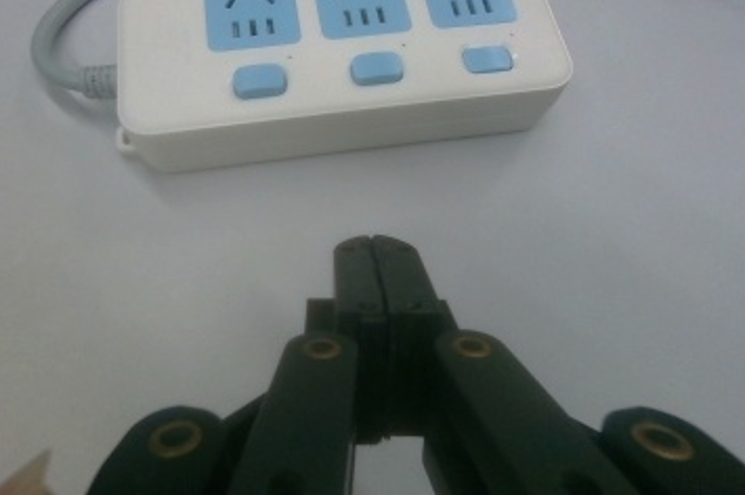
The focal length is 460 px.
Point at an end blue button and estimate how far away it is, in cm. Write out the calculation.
Position in the image: (259, 80)
Endpoints: (233, 84), (285, 78)
Size in the image = √((285 - 233)² + (84 - 78)²) = 52 px
Actual size ≈ 1.8 cm
Distance from the camera = focal length × actual size / size in the image = 460 × 1.8 / 52 = 15.9 cm
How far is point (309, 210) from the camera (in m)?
0.178
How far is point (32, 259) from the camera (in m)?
0.168
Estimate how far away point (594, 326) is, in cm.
16.6
